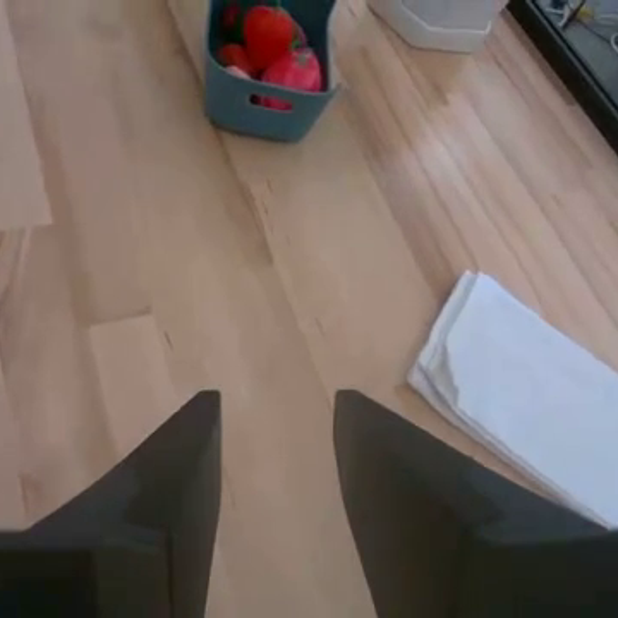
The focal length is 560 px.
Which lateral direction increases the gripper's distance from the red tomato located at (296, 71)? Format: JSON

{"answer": "left"}

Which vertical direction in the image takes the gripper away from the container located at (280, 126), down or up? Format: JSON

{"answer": "down"}

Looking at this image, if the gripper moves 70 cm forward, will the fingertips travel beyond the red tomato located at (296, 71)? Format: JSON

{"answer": true}

